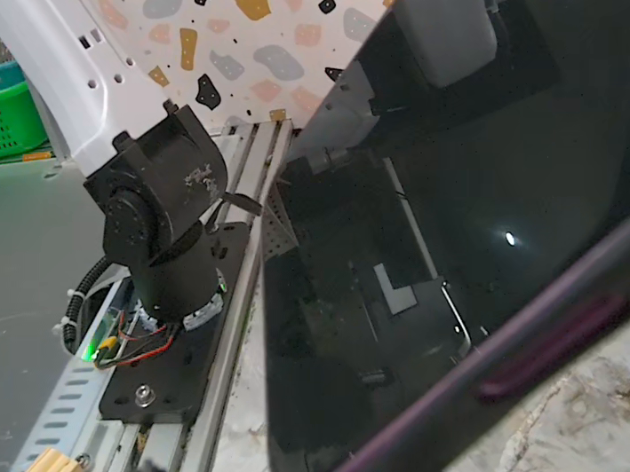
### How far off is pixel (121,287) from whoever took this picture?
a: 106.2 centimeters
b: 50.5 centimeters
c: 468.1 centimeters
d: 222.9 centimeters
b

### Which is nearer to us in this shot, pixel (62,53) or pixel (72,413)?
a: pixel (72,413)
b: pixel (62,53)
b

### Distance from camera: which is greater, pixel (131,71) or pixel (38,399)?
a: pixel (131,71)
b: pixel (38,399)
b

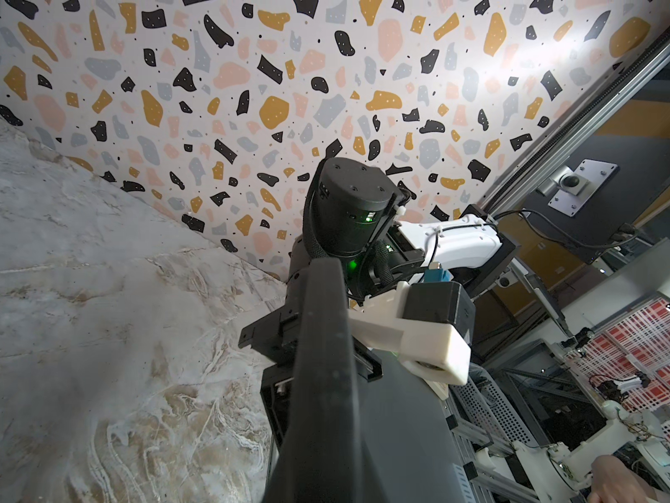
### How far off is pixel (215,436) from whoever took this picture?
a: 25.0 centimeters
b: 36.8 centimeters
c: 54.2 centimeters
d: 17.0 centimeters
b

### Which is nearer to us in this shot, pixel (72,353) or pixel (528,211)?
a: pixel (528,211)
b: pixel (72,353)
b

### Distance from camera: which is greater, pixel (339,20) or pixel (200,476)?
a: pixel (200,476)
b: pixel (339,20)
b

